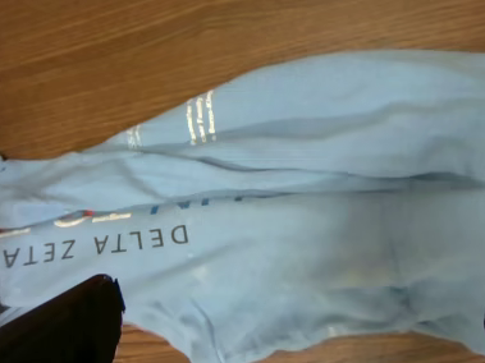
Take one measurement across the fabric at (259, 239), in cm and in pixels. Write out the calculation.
True size ≈ 21.8 cm
Edge pixels: (246, 74), (269, 353)
Apparent size = √((269 - 246)² + (353 - 74)²) = 280 px
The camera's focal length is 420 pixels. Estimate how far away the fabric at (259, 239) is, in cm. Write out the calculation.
Depth = focal length × true size / apparent size = 420 × 21.8 / 280 = 32.7 cm
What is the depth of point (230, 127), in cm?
33.0
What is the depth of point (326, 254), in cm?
31.7
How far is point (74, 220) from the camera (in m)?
0.34
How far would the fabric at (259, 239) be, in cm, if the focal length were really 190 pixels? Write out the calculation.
Depth = focal length × true size / apparent size = 190 × 21.8 / 280 = 14.8 cm
